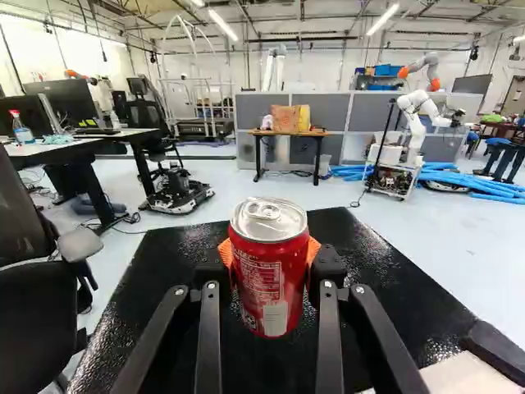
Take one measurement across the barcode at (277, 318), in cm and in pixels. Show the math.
Actual span ~ 1.8 cm
Endpoints: (263, 318), (286, 318)
Span in the image = 286 - 263 = 23 px
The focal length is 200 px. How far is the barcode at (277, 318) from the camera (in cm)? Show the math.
Distance = focal length * actual span / span in the image = 200 * 1.8 / 23 = 15.7 cm
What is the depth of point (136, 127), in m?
2.201
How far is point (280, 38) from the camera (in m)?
6.095
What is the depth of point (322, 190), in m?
2.692
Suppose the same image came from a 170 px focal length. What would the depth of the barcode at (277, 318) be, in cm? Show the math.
Distance = focal length * actual span / span in the image = 170 * 1.8 / 23 = 13.3 cm
